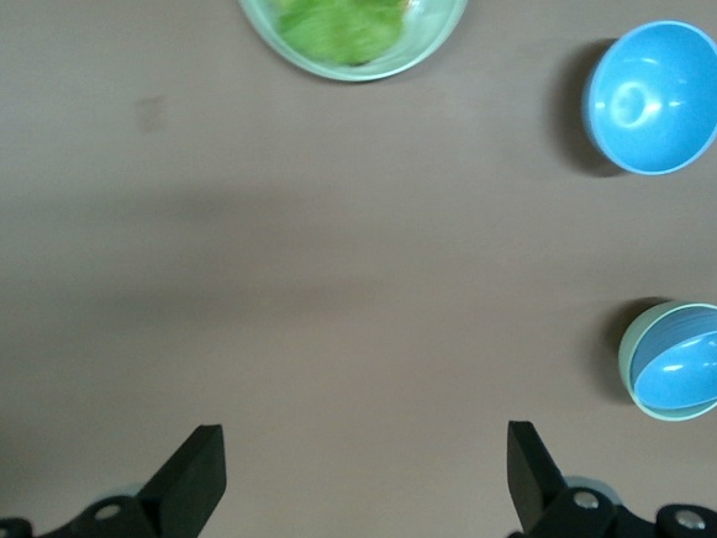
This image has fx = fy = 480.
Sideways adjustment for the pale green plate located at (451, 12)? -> 6 cm to the right
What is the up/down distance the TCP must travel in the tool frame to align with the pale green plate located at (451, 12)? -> 25 cm up
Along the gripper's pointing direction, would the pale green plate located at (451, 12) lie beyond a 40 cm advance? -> no
